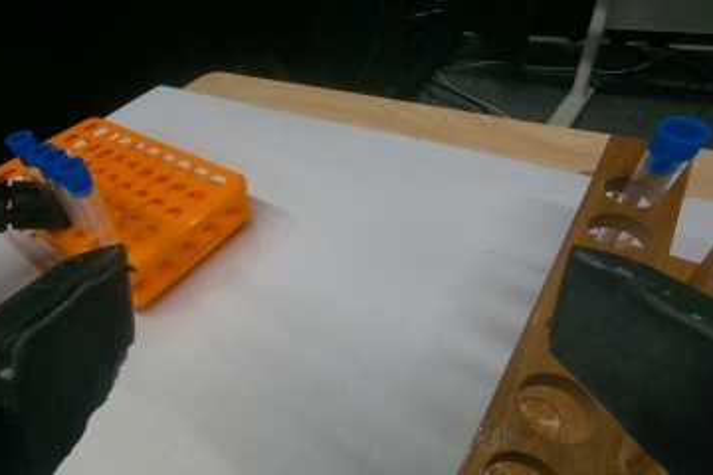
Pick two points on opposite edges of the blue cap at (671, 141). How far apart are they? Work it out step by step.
Real size ≈ 1.6 cm
Edges: (657, 127), (690, 159)
Size in pixels = sqrt((690 - 657)^2 + (159 - 127)^2) = 46 px
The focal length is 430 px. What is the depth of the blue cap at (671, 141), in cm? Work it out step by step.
Distance from the camera = focal length * real size / size in pixels = 430 * 1.6 / 46 = 15.0 cm
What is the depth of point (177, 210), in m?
0.314
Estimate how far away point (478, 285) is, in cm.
27.4
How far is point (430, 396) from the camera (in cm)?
22.8
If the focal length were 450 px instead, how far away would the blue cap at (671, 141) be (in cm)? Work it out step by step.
Distance from the camera = focal length * real size / size in pixels = 450 * 1.6 / 46 = 15.7 cm
